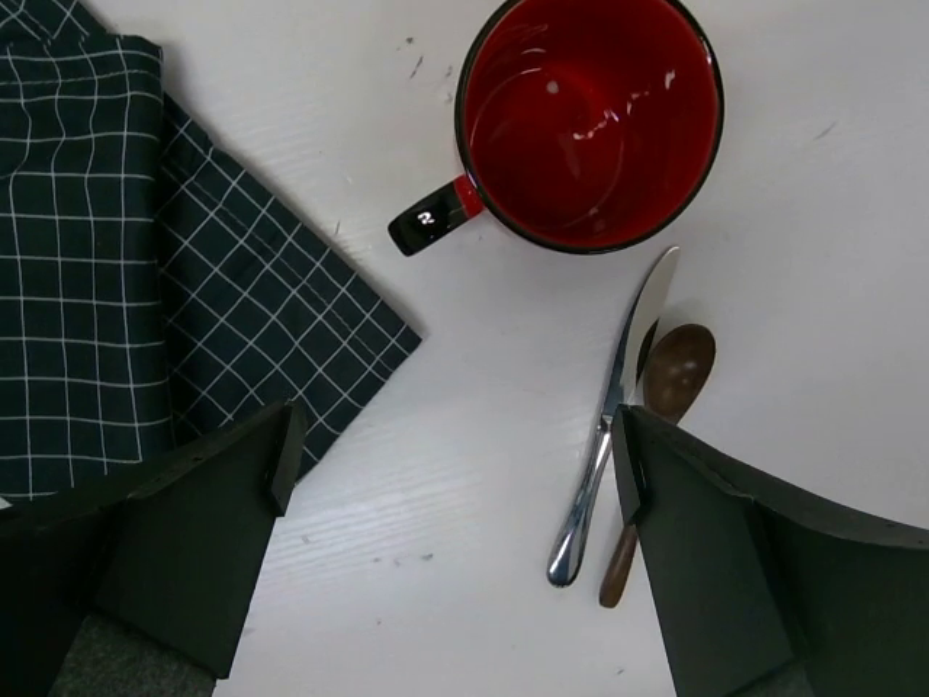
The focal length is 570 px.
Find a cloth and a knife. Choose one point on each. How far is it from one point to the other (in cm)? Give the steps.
Cloth: pixel (269, 318), depth ~ 26.5 cm
Knife: pixel (640, 327), depth ~ 28.4 cm
Offset in the image plane ~ 17.9 cm
Depth offset = 28.4 - 26.5 = 1.9 cm
Total distance = sqrt(offset in the image plane**2 + depth offset**2) = sqrt(17.9**2 + 1.9**2) = 18.0 cm
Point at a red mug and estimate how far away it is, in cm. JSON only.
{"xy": [588, 105], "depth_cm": 25.7}
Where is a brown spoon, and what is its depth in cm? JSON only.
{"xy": [678, 366], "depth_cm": 27.3}
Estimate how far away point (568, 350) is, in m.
0.285
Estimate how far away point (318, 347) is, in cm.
26.8
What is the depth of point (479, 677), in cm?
31.8
